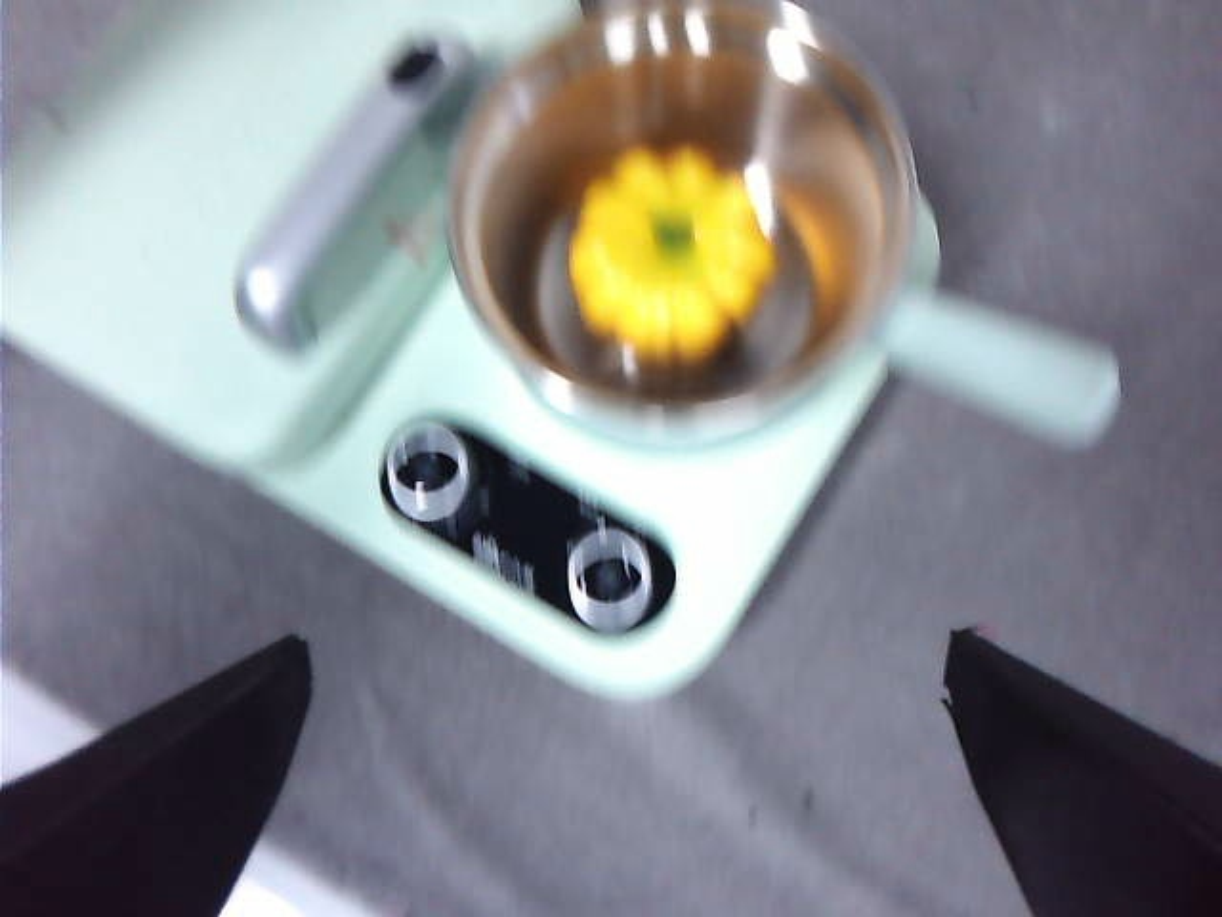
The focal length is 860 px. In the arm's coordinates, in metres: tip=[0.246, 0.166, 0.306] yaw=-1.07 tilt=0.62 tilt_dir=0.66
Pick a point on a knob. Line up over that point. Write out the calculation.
Knob: at (608, 562)
Where the gripper would land: (686, 663)
Gap right in the picture ≈ -0.029 m
Gap up in the picture ≈ 0.038 m
Picture right, in the arm's axes = (cos(yaw), sin(yaw)) = (cos(-1.07), sin(-1.07)) = (0.480, -0.877)
Picture up, in the arm's axes = (-sin(yaw), cos(yaw)) = (0.877, 0.480)
Move = gap right * picture right + gap up * picture up = -0.029 * (0.480, -0.877) + 0.038 * (0.877, 0.480) = (0.019, 0.044) m
Goal = tip + move = (0.246, 0.166) + (0.019, 0.044) = (0.265, 0.210) m
Length of the move = sqrt(0.019^2 + 0.044^2) = 0.048 m
Lined up to begin with (within 0.02 m)? 0.048 >= 0.02, so no
